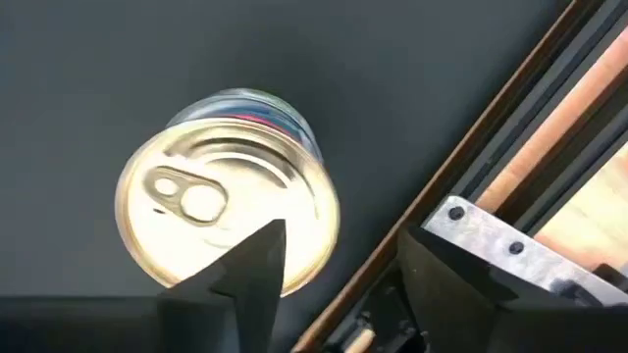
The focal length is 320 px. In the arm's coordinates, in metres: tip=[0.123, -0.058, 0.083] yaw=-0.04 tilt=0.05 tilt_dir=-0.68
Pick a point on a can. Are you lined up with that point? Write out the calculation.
Can: pixel (226, 175)
Going straight down, the gripper lands at: (327, 149)
Error right in the picture ~ -0.042 m
Error up in the picture ~ 0.016 m (measured in the arm's xy plane; from this camera angle, the point appears below the landing spot)
Picture right, in the arm's axes = (cos(yaw), sin(yaw)) = (cos(-0.04), sin(-0.04)) = (0.999, -0.040)
Picture up, in the arm's axes = (-sin(yaw), cos(yaw)) = (0.040, 0.999)
Move = error right * picture right + error up * picture up = -0.042 * (0.999, -0.040) + 0.016 * (0.040, 0.999) = (-0.041, 0.018) m
New position = tip + move = (0.123, -0.058) + (-0.041, 0.018) = (0.082, -0.040) m
Length of the move = sqrt((-0.041)**2 + 0.018**2) = 0.045 m
Lined up (within 0.02 m)? 0.045 >= 0.02, so no
